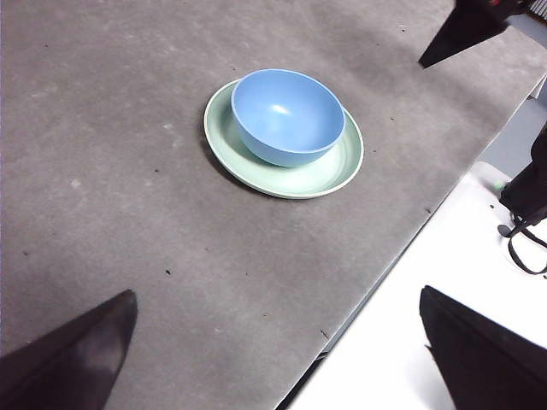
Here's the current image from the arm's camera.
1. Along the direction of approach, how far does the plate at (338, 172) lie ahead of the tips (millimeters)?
The plate at (338, 172): 362 mm.
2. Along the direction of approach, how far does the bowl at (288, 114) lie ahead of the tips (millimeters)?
The bowl at (288, 114): 421 mm.
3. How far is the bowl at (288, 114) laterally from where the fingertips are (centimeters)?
1.0 cm right, approximately.
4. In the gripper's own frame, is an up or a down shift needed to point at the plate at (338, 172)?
Move down.
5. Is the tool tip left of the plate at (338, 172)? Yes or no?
yes
